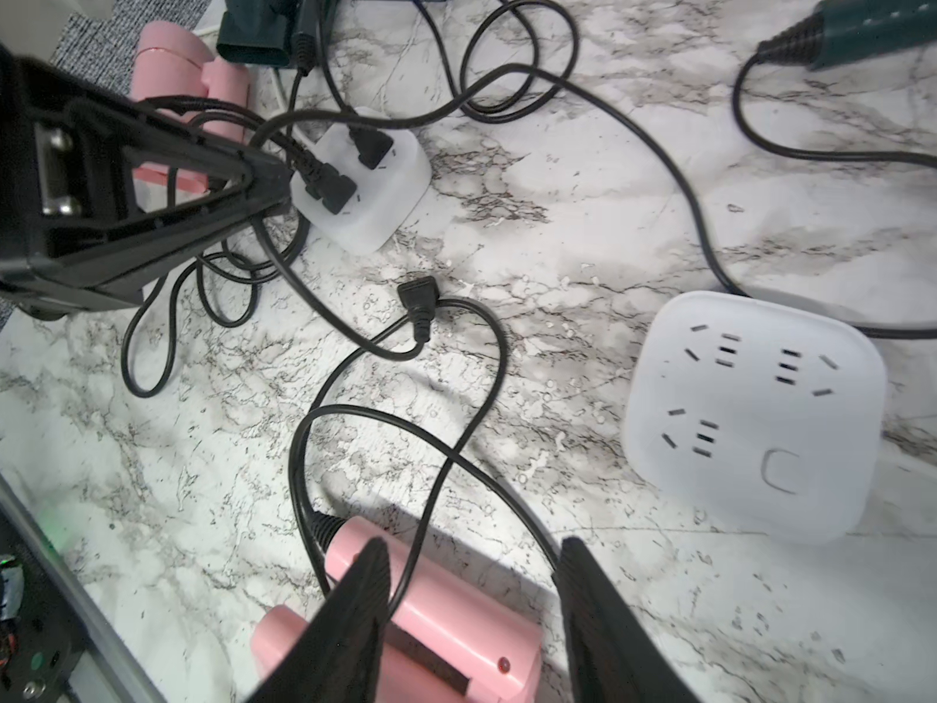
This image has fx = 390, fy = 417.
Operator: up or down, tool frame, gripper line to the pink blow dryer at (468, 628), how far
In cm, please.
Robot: 11.5 down
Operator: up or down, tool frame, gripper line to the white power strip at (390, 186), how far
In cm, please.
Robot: 5.3 up
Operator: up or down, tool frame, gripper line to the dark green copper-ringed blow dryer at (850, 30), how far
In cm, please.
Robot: 13.5 up
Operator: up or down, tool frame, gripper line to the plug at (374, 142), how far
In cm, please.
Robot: 8.0 up
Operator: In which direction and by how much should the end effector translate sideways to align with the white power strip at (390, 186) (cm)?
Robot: 6.6 left
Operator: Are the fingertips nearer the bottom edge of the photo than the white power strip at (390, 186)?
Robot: yes
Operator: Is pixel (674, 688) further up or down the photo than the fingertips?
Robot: down
